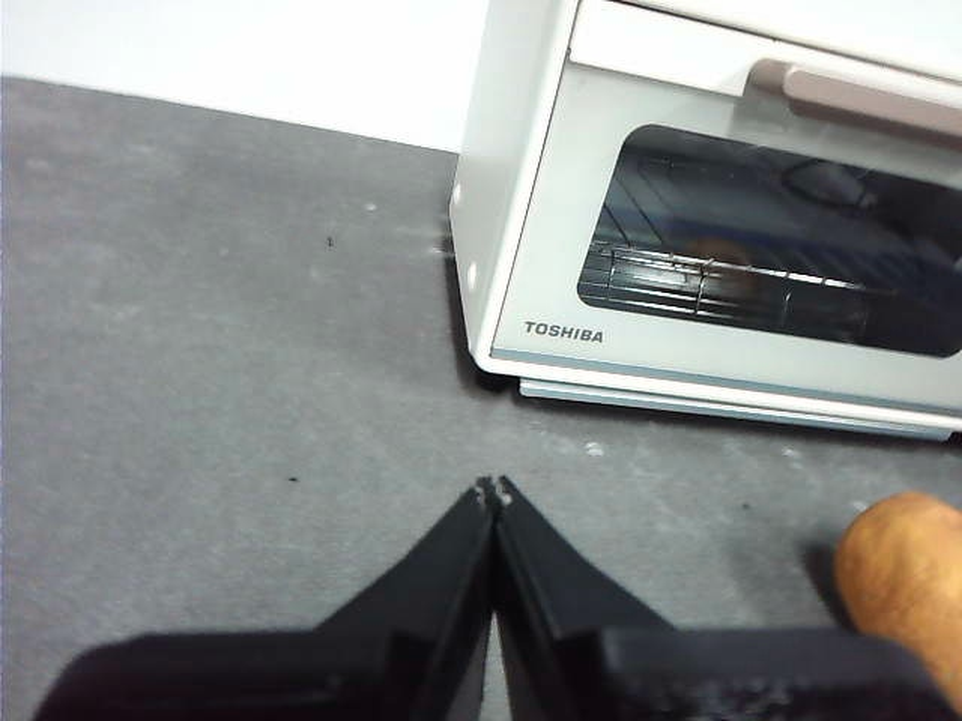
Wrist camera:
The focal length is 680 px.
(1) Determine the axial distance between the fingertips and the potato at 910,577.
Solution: 4.3 inches.
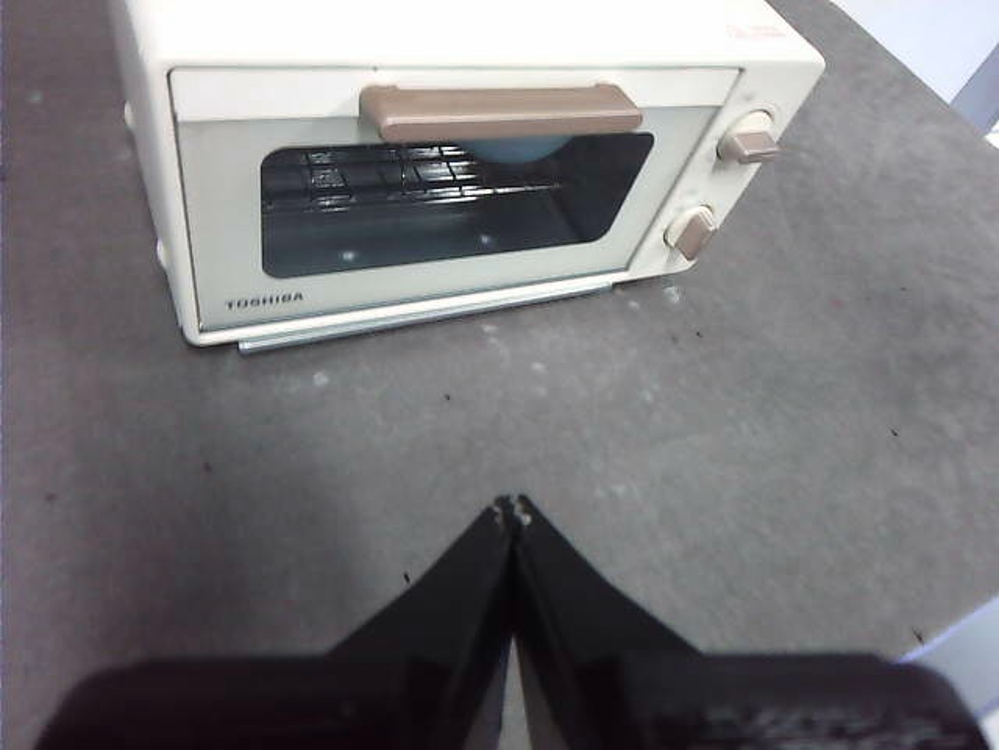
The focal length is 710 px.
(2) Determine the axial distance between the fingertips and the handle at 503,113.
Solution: 9.1 inches.
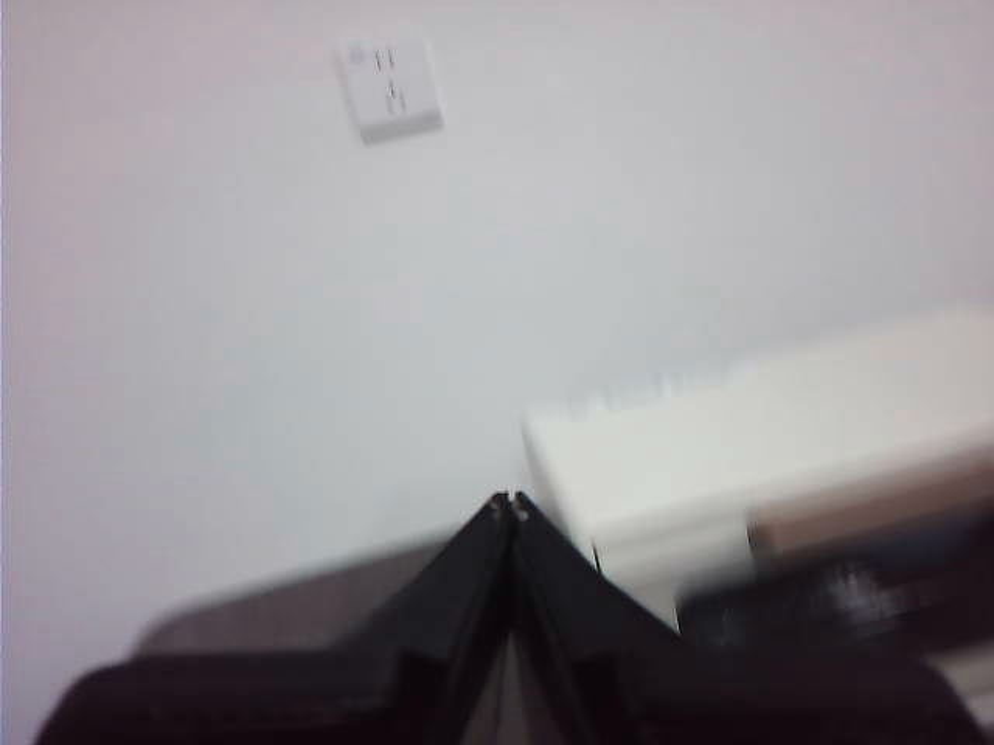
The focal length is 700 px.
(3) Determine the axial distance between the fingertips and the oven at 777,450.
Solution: 9.2 inches.
